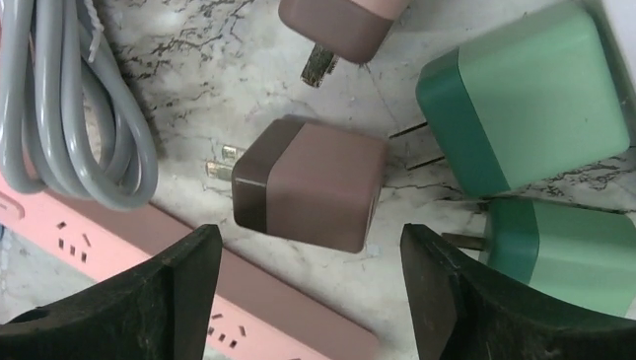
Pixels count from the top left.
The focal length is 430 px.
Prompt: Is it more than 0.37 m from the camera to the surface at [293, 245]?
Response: No

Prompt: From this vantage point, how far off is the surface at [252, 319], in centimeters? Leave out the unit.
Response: 19.4

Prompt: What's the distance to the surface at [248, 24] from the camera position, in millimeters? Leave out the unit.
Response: 149

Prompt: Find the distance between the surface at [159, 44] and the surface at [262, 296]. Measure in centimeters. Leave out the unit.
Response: 11.8

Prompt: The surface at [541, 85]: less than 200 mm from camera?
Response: Yes

